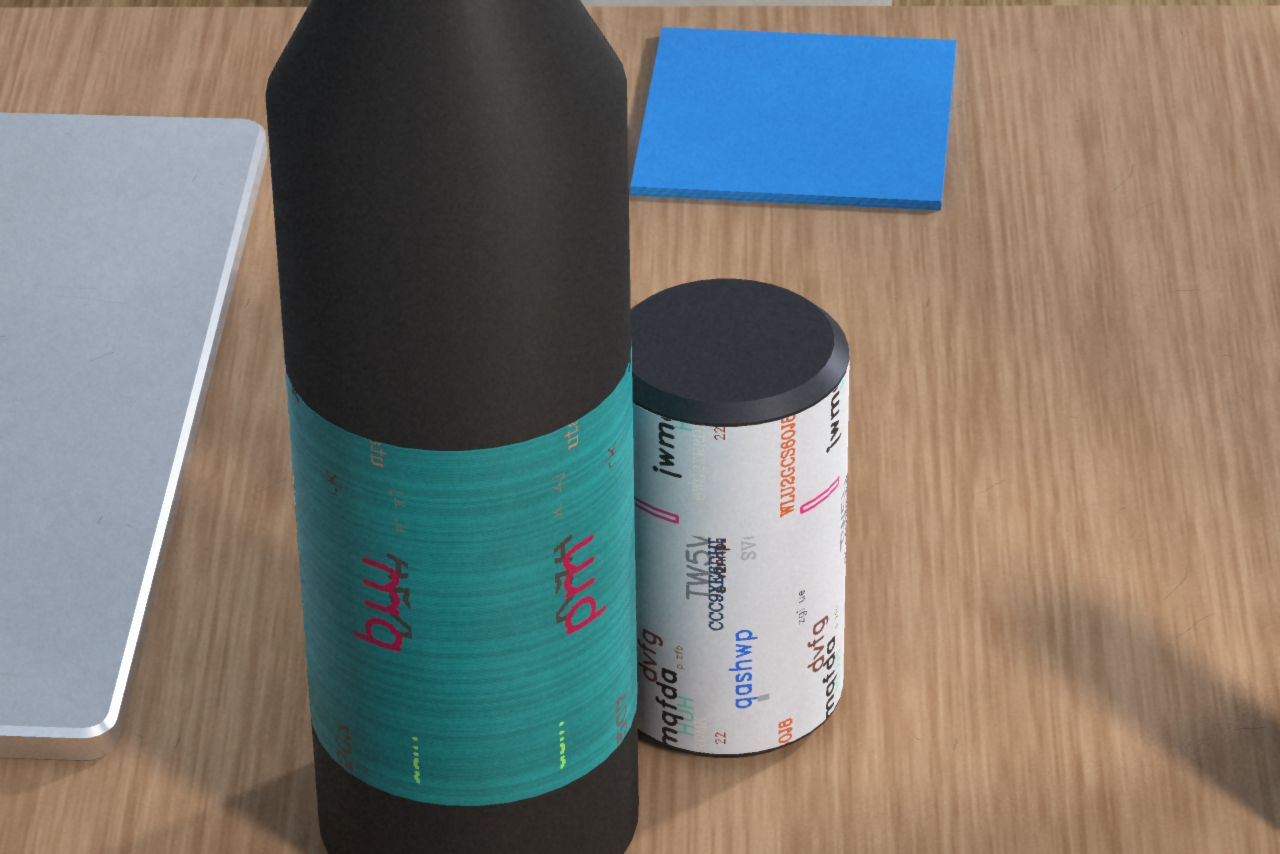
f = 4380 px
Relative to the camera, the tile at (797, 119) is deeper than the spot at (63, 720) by twenty-six centimetres.
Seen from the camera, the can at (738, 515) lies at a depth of one hundred sixteen centimetres.
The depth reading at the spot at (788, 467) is one hundred sixteen centimetres.
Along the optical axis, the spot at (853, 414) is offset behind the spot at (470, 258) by thirty-one centimetres.
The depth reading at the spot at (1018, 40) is one hundred fifty-three centimetres.
